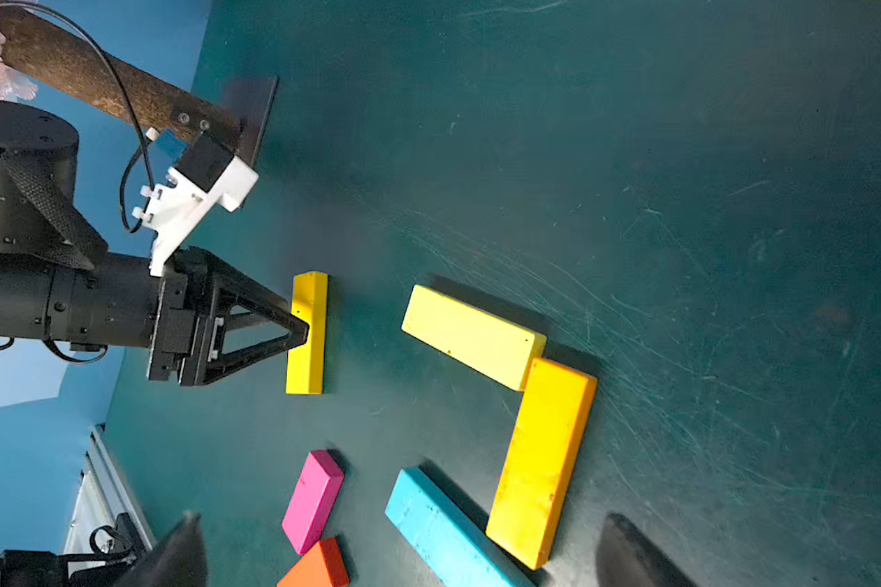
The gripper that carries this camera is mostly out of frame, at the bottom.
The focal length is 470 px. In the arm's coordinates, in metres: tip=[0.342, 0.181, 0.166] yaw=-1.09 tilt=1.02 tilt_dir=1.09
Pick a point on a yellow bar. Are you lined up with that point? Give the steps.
Yellow bar: at (559, 393)
Spot straight below the gripper: (639, 508)
Offset right in the picture ~ -0.025 m
Offset up in the picture ~ 0.047 m
Picture right, in the arm's axes = (cos(yaw), sin(yaw)) = (cos(-1.09), sin(-1.09)) = (0.462, -0.887)
Picture up, in the arm's axes = (-sin(yaw), cos(yaw)) = (0.887, 0.462)
Move = offset right * picture right + offset up * picture up = -0.025 * (0.462, -0.887) + 0.047 * (0.887, 0.462) = (0.030, 0.044) m
Goal = tip + move = (0.342, 0.181) + (0.030, 0.044) = (0.372, 0.225) m
Distance to move = sqrt(0.030**2 + 0.044**2) = 0.053 m
Lined up (within 0.02 m)? 0.053 >= 0.02, so no
